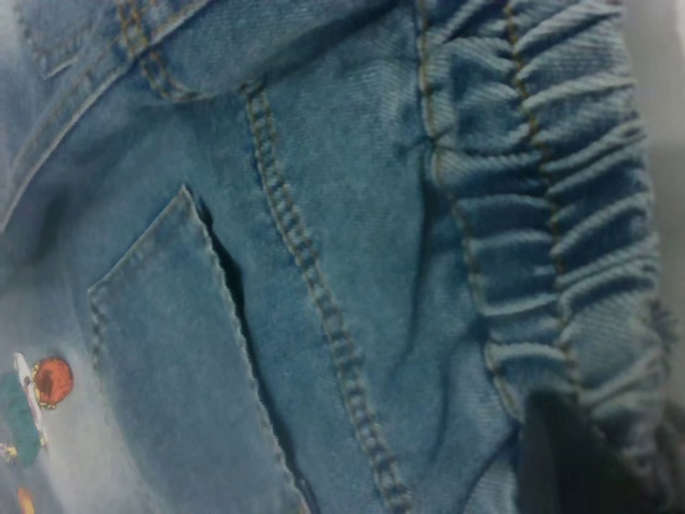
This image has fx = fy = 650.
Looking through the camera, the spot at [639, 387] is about 12.0 centimeters away.
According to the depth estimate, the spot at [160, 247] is 25.3 centimeters from the camera.
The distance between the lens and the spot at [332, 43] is 17.0 centimeters.
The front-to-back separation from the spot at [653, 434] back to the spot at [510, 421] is 3.0 centimeters.
